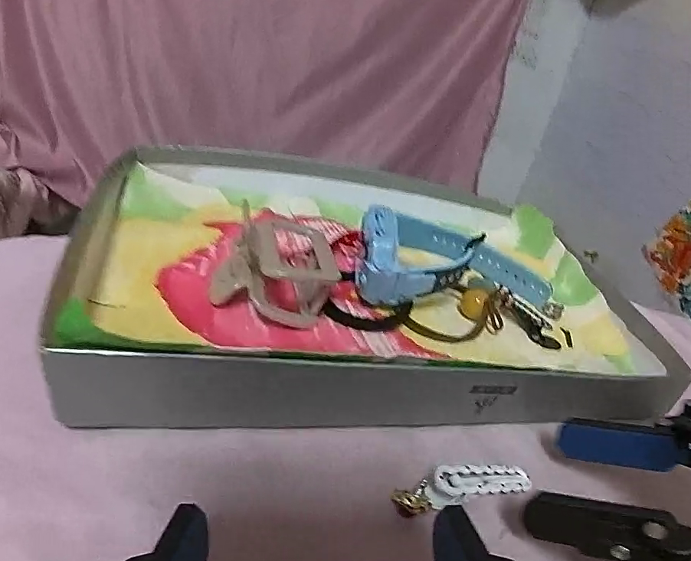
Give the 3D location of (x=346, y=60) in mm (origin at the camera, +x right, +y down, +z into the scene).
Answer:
(9, -567, 1107)

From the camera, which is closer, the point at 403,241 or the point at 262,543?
the point at 262,543

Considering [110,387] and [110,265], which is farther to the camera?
[110,265]

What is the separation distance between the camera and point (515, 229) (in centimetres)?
42.5

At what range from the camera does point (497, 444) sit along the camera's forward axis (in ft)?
0.620

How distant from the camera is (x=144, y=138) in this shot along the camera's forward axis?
1088 millimetres

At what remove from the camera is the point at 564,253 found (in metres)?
0.375

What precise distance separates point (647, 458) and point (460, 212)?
297 millimetres

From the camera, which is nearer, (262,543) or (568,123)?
(262,543)

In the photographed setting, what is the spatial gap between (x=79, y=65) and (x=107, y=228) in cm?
100.5

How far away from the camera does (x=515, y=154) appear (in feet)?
4.504

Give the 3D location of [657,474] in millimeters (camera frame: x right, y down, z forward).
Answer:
(176, 94, 203)

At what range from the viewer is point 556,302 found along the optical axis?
0.340 meters

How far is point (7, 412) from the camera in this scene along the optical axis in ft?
0.449

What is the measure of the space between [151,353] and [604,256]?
4.092ft

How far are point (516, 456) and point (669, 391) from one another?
0.434 ft

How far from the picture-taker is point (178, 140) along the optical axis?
1.115m

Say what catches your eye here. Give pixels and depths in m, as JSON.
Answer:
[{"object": "pink curtain", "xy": [175, 16], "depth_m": 0.956}]
